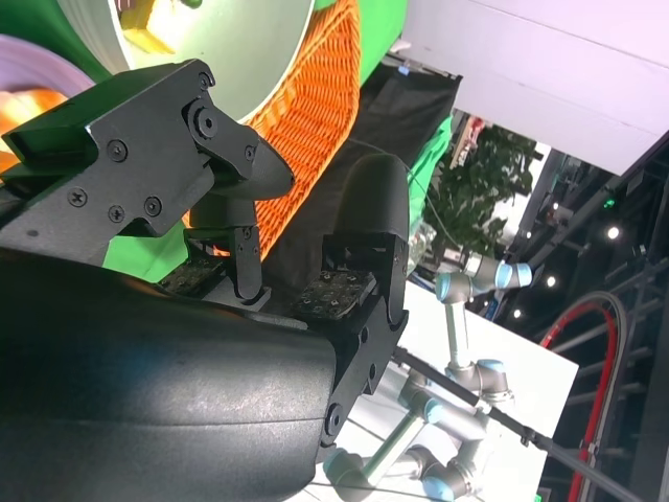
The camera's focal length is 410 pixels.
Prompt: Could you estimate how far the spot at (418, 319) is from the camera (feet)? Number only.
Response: 6.4

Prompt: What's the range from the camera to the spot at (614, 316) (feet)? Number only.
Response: 13.2

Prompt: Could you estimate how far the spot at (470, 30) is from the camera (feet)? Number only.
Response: 7.7

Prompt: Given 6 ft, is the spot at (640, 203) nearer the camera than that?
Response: No.

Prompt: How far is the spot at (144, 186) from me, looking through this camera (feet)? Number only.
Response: 0.3

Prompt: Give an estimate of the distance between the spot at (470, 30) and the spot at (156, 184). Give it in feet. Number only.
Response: 8.9

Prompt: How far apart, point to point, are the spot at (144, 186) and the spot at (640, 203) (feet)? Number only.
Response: 18.5

